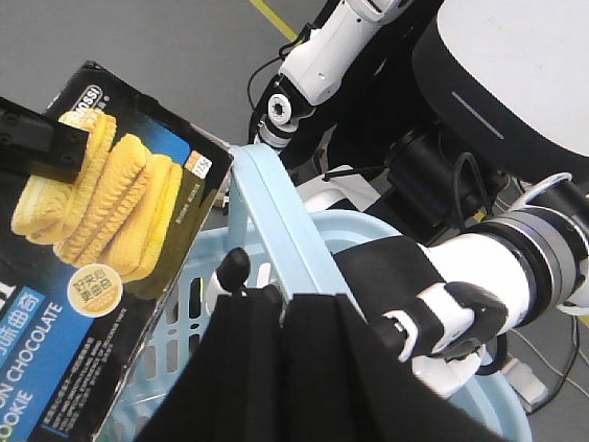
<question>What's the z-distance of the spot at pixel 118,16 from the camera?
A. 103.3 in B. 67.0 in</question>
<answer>B</answer>
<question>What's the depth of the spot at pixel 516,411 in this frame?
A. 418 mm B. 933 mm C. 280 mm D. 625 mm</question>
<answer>A</answer>
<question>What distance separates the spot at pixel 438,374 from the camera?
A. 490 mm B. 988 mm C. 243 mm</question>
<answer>C</answer>
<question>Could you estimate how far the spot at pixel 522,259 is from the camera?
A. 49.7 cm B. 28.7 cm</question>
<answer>B</answer>
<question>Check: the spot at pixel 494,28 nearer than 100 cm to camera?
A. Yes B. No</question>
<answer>A</answer>
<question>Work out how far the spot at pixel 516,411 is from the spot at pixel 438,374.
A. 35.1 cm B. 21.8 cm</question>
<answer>B</answer>
